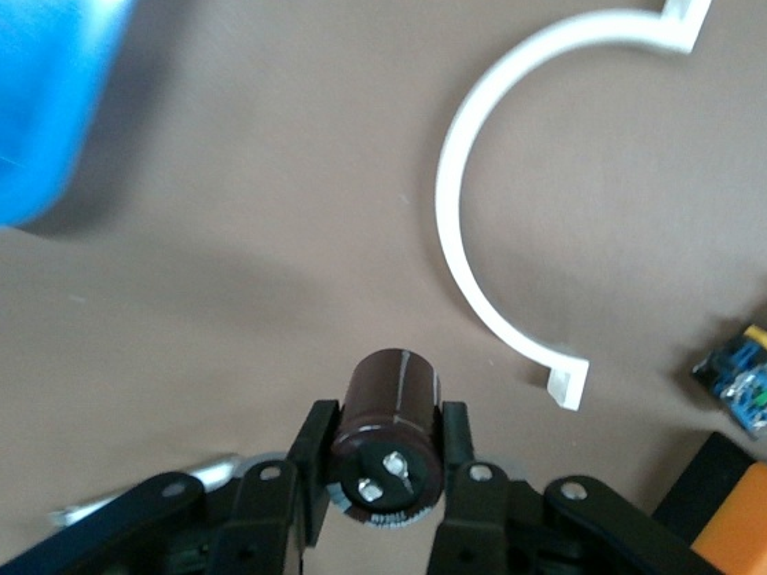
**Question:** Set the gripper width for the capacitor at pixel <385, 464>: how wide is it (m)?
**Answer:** 0.026 m.

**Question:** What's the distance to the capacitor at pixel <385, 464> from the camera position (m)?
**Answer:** 0.129 m.

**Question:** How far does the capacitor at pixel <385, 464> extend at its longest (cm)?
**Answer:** 5.0 cm.

